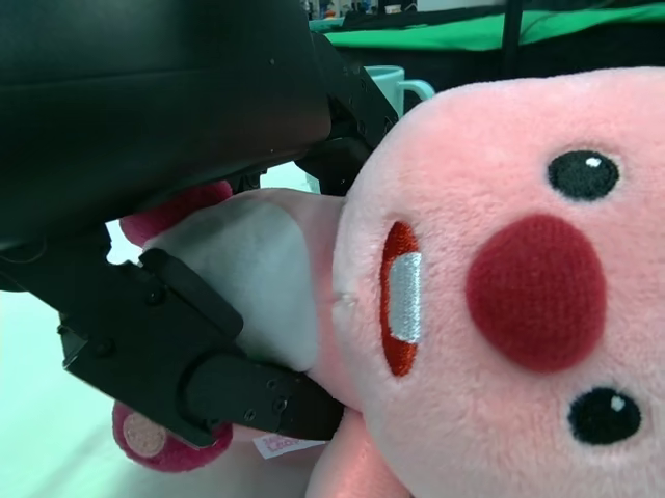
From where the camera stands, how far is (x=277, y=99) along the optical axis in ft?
0.260

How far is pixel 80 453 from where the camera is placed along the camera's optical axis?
0.479ft

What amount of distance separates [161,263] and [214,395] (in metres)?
0.030

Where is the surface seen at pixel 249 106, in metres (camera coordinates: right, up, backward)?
(-0.016, 0.026, -0.074)

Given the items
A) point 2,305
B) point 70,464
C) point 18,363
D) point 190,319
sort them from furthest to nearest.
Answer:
point 2,305 → point 18,363 → point 70,464 → point 190,319

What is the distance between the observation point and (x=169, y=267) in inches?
3.27

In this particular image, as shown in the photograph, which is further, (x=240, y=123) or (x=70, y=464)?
(x=70, y=464)

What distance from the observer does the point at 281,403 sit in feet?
0.306

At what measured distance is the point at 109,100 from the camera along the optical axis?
0.059m

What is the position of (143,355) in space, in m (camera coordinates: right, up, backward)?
(-0.038, -0.021, -0.080)

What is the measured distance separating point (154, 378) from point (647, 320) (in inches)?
3.33

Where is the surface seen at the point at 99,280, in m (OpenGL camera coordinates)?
(-0.044, -0.006, -0.075)

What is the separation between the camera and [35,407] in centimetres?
16.7

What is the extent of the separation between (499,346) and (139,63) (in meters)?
0.069

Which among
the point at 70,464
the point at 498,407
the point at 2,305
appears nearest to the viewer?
the point at 498,407

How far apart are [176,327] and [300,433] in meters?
0.039

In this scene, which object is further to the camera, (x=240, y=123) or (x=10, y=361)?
(x=10, y=361)

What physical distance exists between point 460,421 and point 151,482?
0.120 meters

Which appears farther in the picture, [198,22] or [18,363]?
[18,363]

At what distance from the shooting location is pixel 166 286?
3.21 inches

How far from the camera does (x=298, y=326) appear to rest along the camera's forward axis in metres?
0.091

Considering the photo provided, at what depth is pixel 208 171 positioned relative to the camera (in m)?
0.074

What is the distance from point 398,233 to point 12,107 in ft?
0.191
